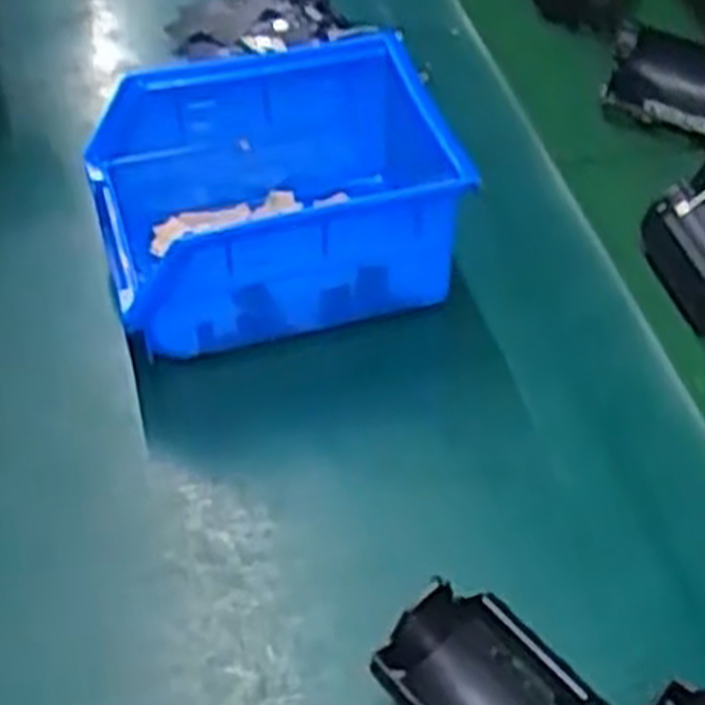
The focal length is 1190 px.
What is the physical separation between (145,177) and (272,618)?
0.222 m

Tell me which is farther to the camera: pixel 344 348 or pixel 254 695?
pixel 344 348

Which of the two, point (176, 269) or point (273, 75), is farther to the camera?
point (273, 75)

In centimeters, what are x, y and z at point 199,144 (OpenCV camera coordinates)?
(-6.5, -9.0, 52.8)

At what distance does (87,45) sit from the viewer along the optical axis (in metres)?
0.662

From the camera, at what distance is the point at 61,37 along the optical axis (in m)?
0.666

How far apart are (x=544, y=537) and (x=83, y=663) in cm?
16.4

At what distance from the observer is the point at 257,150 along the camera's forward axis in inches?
21.19

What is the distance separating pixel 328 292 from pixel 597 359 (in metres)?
0.111

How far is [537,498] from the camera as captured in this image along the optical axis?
0.438m

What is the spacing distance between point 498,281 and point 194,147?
143mm

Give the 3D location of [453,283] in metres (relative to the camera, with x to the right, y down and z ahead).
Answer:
(0.044, -0.030, 0.510)

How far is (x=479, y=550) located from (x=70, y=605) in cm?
14.2

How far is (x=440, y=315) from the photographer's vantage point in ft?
1.657

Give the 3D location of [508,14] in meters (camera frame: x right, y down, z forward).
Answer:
(0.092, -0.198, 0.700)

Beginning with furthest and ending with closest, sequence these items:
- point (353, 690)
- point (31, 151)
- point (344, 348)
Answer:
point (31, 151) > point (344, 348) > point (353, 690)

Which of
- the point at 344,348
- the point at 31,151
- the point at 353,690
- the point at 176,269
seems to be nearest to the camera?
the point at 353,690

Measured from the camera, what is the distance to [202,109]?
517mm

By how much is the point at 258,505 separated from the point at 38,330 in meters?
0.145

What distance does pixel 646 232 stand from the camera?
0.527 metres

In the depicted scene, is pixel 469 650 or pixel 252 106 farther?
pixel 252 106

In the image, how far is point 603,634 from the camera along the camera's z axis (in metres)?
0.400

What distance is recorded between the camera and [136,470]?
1.488 ft
